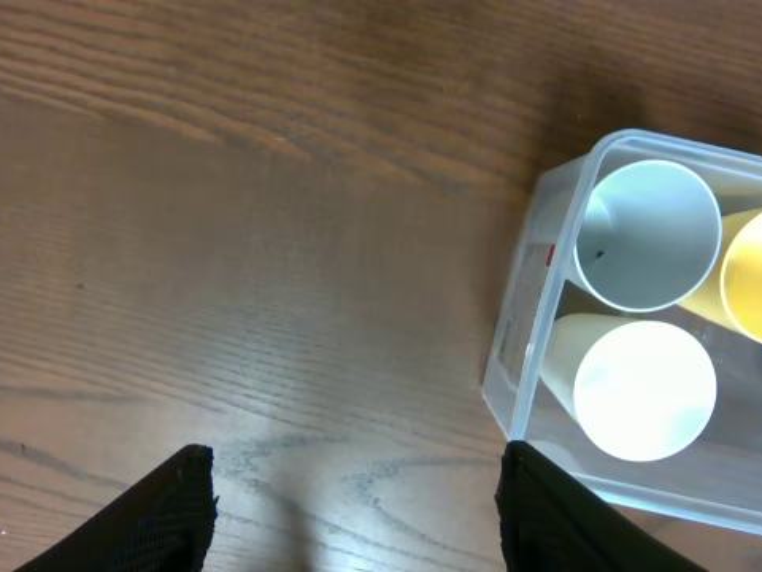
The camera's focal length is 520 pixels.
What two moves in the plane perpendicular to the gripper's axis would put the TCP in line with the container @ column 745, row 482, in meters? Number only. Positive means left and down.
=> -0.295, 0.223
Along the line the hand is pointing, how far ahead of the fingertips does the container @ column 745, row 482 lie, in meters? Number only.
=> 0.204
